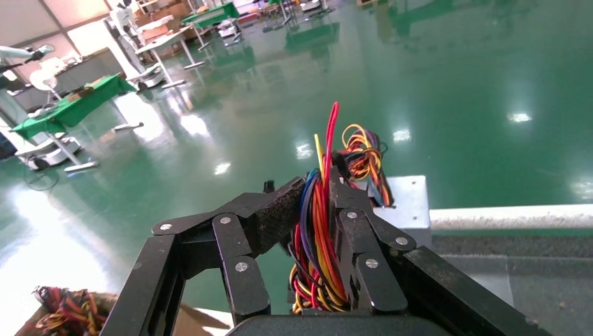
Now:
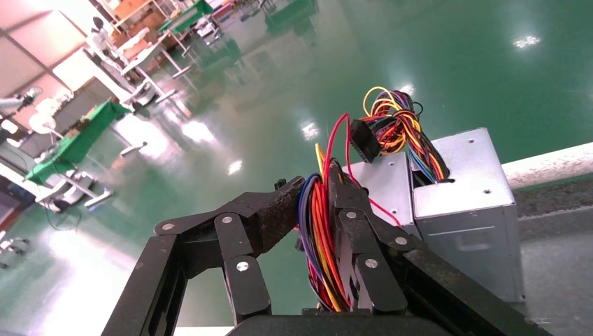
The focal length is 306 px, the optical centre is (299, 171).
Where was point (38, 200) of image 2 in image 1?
[18, 154]
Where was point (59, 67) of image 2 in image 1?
[75, 30]
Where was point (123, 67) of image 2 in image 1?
[139, 46]
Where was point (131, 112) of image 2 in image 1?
[135, 91]
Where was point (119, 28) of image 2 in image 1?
[144, 8]
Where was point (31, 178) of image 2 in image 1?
[18, 131]
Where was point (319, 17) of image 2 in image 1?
[337, 47]
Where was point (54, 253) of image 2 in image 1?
[18, 211]
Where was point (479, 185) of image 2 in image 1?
[411, 213]
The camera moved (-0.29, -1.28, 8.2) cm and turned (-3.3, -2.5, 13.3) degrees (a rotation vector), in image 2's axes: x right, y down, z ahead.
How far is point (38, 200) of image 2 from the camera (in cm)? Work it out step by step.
In image 1: (18, 154)
Lens distortion: small
With the camera's turn undone = (18, 154) rotated by (3.3, 2.5, -13.3) degrees = (43, 199)
Parallax in x = 43 − 38 = 5 px, too small to triangulate
Estimated depth ≈ 366.5 cm
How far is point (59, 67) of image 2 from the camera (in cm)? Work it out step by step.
In image 1: (75, 30)
Lens distortion: small
With the camera's turn undone = (75, 30) rotated by (3.3, 2.5, -13.3) degrees = (62, 67)
Parallax in x = 62 − 59 = 3 px, too small to triangulate
Estimated depth ≈ 668.3 cm
